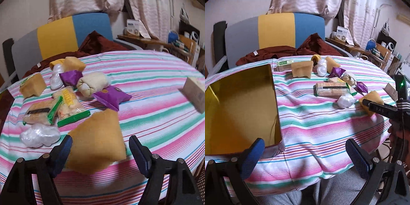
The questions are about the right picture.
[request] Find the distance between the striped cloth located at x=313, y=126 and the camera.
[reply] 0.217 m
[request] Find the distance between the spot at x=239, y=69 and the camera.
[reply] 0.385 m
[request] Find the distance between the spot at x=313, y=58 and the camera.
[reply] 0.391 m
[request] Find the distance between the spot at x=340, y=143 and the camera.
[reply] 0.193 m
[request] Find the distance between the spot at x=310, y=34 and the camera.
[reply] 0.896 m
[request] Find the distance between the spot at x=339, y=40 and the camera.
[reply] 1.138 m
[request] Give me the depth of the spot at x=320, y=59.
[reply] 0.373 m
